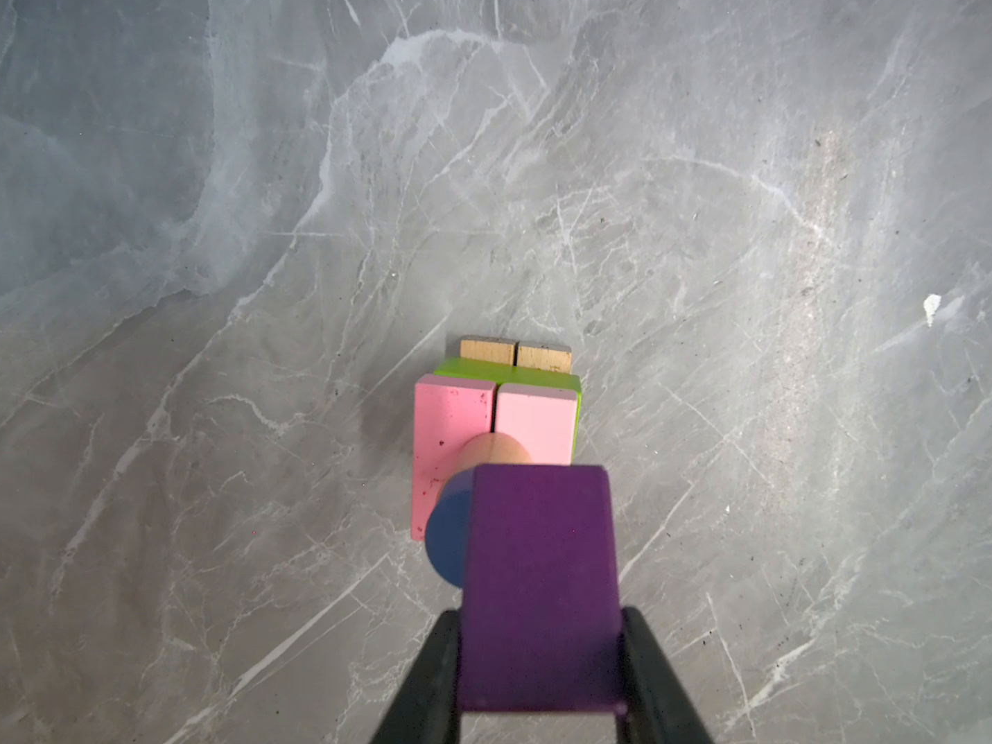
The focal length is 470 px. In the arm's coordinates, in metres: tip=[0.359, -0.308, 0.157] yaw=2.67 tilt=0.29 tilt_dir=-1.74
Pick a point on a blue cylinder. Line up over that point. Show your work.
Blue cylinder: at (448, 541)
Going straight down, the gripper lands at: (535, 640)
Offset right in the picture ~ -0.028 m
Offset up in the picture ~ -0.002 m
Picture right, in the arm's axes = (cos(yaw), sin(yaw)) = (cos(2.67), sin(2.67)) = (-0.891, 0.454)
Picture up, in the arm's axes = (-sin(yaw), cos(yaw)) = (-0.454, -0.891)
Move = offset right * picture right + offset up * picture up = -0.028 * (-0.891, 0.454) + (-0.002) * (-0.454, -0.891) = (0.026, -0.011) m
New position = tip + move = (0.359, -0.308) + (0.026, -0.011) = (0.385, -0.319) m
Length of the move = sqrt(0.026**2 + (-0.011)**2) = 0.028 m
Lined up already (within 0.02 m)? 0.028 >= 0.02, so no
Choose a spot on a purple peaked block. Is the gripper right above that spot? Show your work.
Purple peaked block: at (540, 581)
Going straight down, the gripper lands at: (535, 640)
Offset right in the picture ~ 0.001 m
Offset up in the picture ~ 0.014 m
Picture right, in the arm's axes = (cos(yaw), sin(yaw)) = (cos(2.67), sin(2.67)) = (-0.891, 0.454)
Picture up, in the arm's axes = (-sin(yaw), cos(yaw)) = (-0.454, -0.891)
Move = offset right * picture right + offset up * picture up = 0.001 * (-0.891, 0.454) + 0.014 * (-0.454, -0.891) = (-0.007, -0.012) m
New position = tip + move = (0.359, -0.308) + (-0.007, -0.012) = (0.352, -0.320) m
Length of the move = sqrt((-0.007)**2 + (-0.012)**2) = 0.014 m
Lined up (within 0.02 m)? 0.014 < 0.02, so yes
